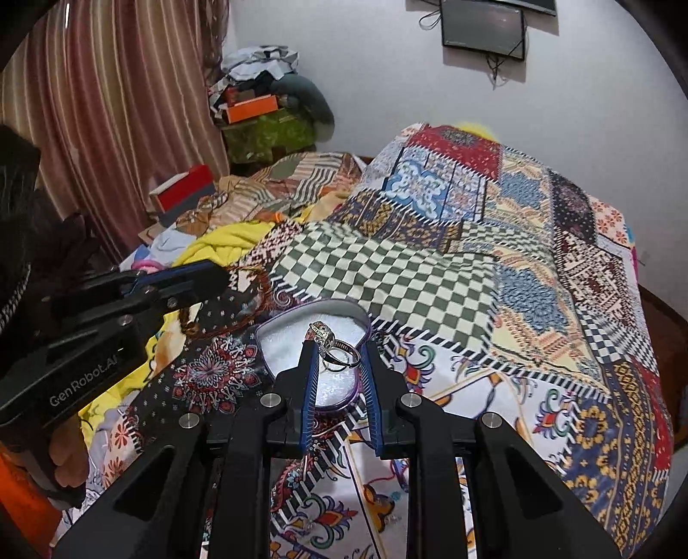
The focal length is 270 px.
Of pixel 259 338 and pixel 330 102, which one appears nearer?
pixel 259 338

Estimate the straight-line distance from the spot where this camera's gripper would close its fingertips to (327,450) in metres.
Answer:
0.104

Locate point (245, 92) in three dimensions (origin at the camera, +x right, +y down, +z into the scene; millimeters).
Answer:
(-496, -1058, 1127)

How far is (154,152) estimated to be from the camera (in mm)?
1210

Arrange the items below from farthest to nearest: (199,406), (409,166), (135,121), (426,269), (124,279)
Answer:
(135,121) → (409,166) → (426,269) → (199,406) → (124,279)

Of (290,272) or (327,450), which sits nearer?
(327,450)

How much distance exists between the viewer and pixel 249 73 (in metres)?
1.085

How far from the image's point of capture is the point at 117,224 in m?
1.146

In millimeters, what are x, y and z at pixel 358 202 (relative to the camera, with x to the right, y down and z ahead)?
(44, -150, 475)

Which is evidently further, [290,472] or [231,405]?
[231,405]

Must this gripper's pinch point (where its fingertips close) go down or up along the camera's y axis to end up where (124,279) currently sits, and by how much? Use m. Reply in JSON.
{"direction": "up", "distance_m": 0.039}

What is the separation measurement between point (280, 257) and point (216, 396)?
17.1 cm

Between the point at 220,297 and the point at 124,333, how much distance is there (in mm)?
238

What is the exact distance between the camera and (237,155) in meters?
1.477

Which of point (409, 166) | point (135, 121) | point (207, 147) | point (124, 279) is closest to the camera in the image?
point (124, 279)

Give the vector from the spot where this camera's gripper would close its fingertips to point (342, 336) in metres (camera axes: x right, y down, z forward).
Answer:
(0.005, 0.008, 0.096)

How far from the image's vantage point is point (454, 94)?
0.971 meters

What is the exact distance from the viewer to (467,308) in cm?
23.2

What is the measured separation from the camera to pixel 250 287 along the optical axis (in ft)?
0.977

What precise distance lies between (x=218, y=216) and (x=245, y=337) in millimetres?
619

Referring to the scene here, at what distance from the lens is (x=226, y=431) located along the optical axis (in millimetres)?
66

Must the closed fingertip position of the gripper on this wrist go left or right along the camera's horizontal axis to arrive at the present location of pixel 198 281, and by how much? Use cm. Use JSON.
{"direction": "left", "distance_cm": 7.1}

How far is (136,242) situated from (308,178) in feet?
3.890

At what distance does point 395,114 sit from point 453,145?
91.0 cm

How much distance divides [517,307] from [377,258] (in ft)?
0.565

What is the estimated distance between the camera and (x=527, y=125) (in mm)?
853

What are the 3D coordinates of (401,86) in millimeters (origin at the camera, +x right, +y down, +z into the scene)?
(351, -1044, 1089)
